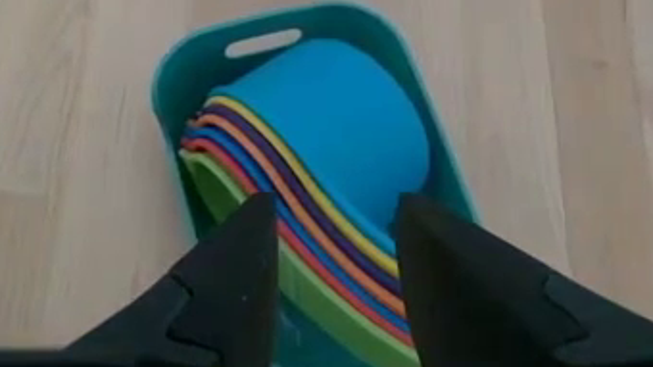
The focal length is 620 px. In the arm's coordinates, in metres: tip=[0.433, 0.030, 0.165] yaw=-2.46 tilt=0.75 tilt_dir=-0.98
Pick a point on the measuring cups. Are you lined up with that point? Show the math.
Measuring cups: pixel (319, 154)
Where the gripper would land, going straight down: (292, 296)
Gap right in the picture ≈ 0.007 m
Gap up in the picture ≈ 0.044 m
Picture right, in the arm's axes = (cos(yaw), sin(yaw)) = (cos(-2.46), sin(-2.46)) = (-0.777, -0.630)
Picture up, in the arm's axes = (-sin(yaw), cos(yaw)) = (0.630, -0.777)
Move = gap right · picture right + gap up · picture up = 0.007 · (-0.777, -0.630) + 0.044 · (0.630, -0.777) = (0.022, -0.039) m
New position = tip + move = (0.433, 0.030) + (0.022, -0.039) = (0.455, -0.009) m
Length of the move = √(0.022² + (-0.039)²) = 0.045 m
Lined up (within 0.02 m)? 0.045 ≥ 0.02, so no
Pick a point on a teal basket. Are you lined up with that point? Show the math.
Teal basket: pixel (250, 35)
Where the gripper would land, going straight down: (292, 296)
Gap right in the picture ≈ -0.016 m
Gap up in the picture ≈ 0.106 m
Picture right, in the arm's axes = (cos(yaw), sin(yaw)) = (cos(-2.46), sin(-2.46)) = (-0.777, -0.630)
Picture up, in the arm's axes = (-sin(yaw), cos(yaw)) = (0.630, -0.777)
Move = gap right · picture right + gap up · picture up = -0.016 · (-0.777, -0.630) + 0.106 · (0.630, -0.777) = (0.079, -0.072) m
New position = tip + move = (0.433, 0.030) + (0.079, -0.072) = (0.512, -0.042) m
Length of the move = √(0.079² + (-0.072)²) = 0.107 m
Lined up (within 0.02 m)? 0.107 ≥ 0.02, so no
